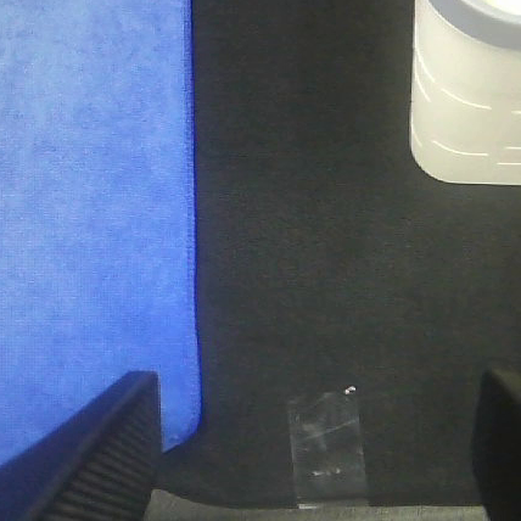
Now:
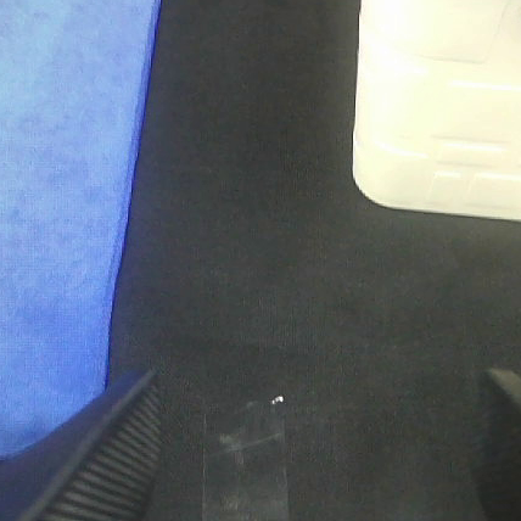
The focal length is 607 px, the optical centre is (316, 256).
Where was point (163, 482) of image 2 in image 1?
[261, 467]
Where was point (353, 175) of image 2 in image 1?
[411, 151]
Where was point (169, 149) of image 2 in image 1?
[223, 132]
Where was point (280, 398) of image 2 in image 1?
[353, 387]
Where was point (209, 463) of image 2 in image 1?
[298, 449]
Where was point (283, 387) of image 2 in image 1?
[354, 377]
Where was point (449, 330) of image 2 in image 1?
[509, 311]
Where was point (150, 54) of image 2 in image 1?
[188, 14]
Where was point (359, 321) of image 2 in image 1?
[422, 308]
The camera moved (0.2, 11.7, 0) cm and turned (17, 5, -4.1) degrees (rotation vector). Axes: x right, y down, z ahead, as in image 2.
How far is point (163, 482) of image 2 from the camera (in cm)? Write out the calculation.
Match in image 1: (261, 467)
Lens distortion: small
Corrected for the turn = (261, 467) rotated by (-17, -5, 4.1) degrees = (167, 697)
Disparity in y = 697 - 482 = 215 px
Pixels from centre = 697 - 256 = 441 px
Depth = (focal length * move down - pixels from centre * move ahead) / disparity = (607 * 11.7 - 441 * 0) / 215 = (7101.9 - 0) / 215 = 7101.9 / 215 = 33.0 cm
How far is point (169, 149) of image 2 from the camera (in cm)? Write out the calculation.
Match in image 1: (223, 132)
Lens distortion: small
Corrected for the turn = (223, 132) rotated by (-17, -5, 4.1) degrees = (172, 305)
Disparity in y = 305 - 149 = 156 px
Pixels from centre = 305 - 256 = 49 px
Depth = (focal length * move down - pixels from centre * move ahead) / disparity = (607 * 11.7 - 49 * 0) / 156 = (7101.9 - 0) / 156 = 7101.9 / 156 = 45.5 cm
